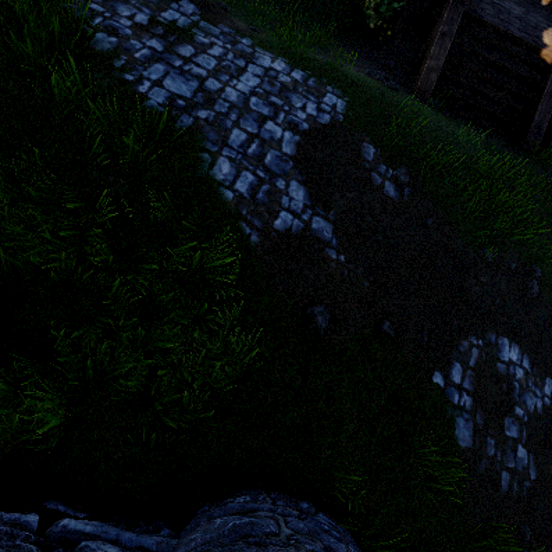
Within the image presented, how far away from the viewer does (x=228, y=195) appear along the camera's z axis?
5708 mm

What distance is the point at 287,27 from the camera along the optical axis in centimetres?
1042

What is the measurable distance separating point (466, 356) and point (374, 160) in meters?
3.47

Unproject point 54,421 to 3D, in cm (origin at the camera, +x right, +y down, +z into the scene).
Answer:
(-191, 127, 417)

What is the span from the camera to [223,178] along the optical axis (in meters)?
5.77

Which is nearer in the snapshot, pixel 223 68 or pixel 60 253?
pixel 60 253

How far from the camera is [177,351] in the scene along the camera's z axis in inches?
192

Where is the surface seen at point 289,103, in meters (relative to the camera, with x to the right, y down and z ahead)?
(0.25, -2.71, 6.90)

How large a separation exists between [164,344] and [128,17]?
4935mm

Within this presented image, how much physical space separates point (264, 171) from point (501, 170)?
525cm

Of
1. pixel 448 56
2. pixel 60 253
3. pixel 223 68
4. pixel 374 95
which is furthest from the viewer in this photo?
pixel 448 56

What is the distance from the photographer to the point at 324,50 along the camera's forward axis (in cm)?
1083

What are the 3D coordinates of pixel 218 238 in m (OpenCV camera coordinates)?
(-0.66, -0.47, 5.49)

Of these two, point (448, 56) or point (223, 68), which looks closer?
point (223, 68)

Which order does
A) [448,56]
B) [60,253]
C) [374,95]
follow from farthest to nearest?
1. [448,56]
2. [374,95]
3. [60,253]

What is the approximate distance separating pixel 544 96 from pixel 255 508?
443 inches

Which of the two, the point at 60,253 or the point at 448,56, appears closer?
the point at 60,253

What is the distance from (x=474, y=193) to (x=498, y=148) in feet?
9.08

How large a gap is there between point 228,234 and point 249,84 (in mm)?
2712

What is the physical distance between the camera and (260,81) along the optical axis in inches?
273

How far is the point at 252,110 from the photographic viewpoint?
255 inches

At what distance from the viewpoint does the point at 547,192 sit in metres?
9.28

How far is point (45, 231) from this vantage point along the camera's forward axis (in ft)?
15.9
